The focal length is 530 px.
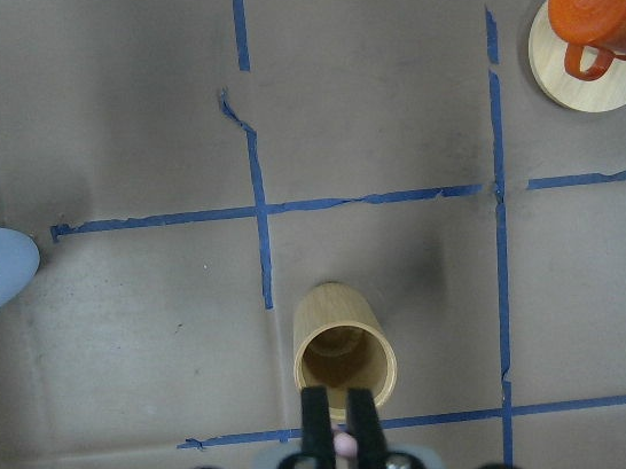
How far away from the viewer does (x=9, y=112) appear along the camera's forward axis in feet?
1.623

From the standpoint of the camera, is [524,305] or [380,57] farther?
[524,305]

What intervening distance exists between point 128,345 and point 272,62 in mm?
316

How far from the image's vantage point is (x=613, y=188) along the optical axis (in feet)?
1.740

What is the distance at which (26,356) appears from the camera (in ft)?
1.754

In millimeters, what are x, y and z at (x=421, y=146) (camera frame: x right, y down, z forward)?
(105, -86, 515)

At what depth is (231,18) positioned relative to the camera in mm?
489

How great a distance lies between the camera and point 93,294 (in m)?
0.527

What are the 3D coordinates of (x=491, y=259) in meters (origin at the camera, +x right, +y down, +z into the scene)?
(0.179, 0.025, 0.537)

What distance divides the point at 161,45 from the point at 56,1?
0.336 ft

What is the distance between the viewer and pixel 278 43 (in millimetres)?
494

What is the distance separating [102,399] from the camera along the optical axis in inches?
21.48

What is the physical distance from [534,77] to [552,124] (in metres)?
0.049

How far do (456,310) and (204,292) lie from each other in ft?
0.841

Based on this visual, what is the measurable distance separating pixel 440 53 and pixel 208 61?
220mm

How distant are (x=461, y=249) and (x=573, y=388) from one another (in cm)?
19.5

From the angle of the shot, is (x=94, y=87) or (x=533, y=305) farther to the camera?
(x=533, y=305)

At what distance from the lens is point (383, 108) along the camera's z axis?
508 millimetres

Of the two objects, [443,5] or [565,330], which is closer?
[443,5]

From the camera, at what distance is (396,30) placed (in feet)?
1.630

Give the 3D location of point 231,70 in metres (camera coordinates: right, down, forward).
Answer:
(-0.077, -0.155, 0.497)
